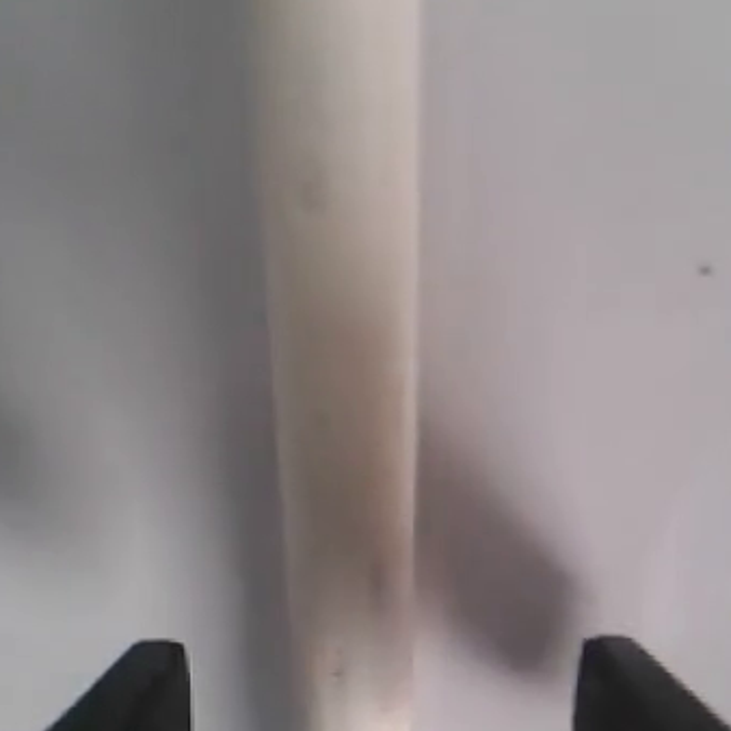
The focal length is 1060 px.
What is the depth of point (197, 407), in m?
0.122
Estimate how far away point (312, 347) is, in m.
0.109
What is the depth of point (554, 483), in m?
0.116
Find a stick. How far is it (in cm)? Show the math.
Pixel: (347, 379)
Edges: (280, 464), (416, 464)
Apparent span = 416 - 280 = 136 px
Real span: about 1.5 cm
Distance from the camera = focal length * real span / apparent span = 1060 * 1.5 / 136 = 11.7 cm
